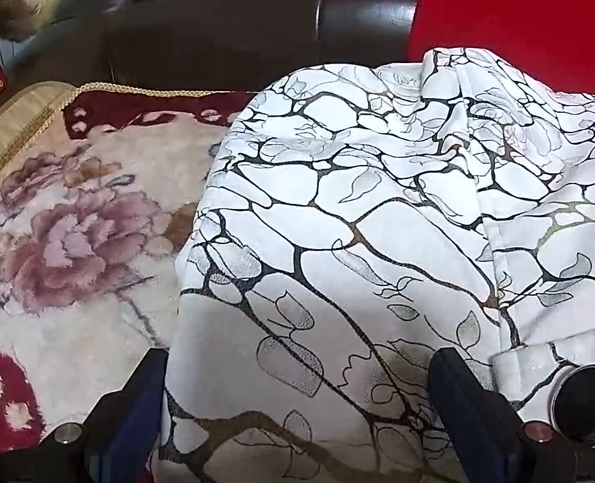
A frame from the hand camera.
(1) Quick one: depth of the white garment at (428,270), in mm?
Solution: 139 millimetres
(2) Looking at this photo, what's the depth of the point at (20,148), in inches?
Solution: 16.4 inches
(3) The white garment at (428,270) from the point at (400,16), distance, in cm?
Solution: 36.0 centimetres
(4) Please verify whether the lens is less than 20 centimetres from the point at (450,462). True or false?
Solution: true
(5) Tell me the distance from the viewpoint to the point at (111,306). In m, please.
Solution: 0.207 metres
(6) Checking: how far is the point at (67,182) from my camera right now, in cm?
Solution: 33.6 centimetres
